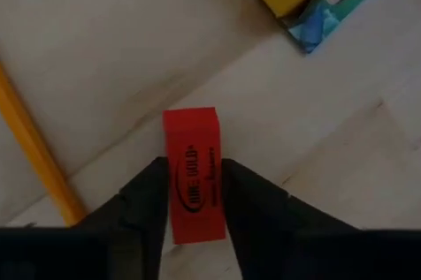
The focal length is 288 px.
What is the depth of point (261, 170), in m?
0.107
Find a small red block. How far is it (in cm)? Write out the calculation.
Location: (194, 174)
Edge pixels: (189, 109), (200, 242)
Size in pixels = sqrt((200 - 189)^2 + (242 - 109)^2) = 133 px
Physical size: about 4.4 cm
Distance = focal length * physical size / size in pixels = 288 * 4.4 / 133 = 9.5 cm
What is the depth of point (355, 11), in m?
0.105
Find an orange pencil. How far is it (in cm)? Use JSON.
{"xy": [9, 107], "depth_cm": 9.4}
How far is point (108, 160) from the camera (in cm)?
10.1
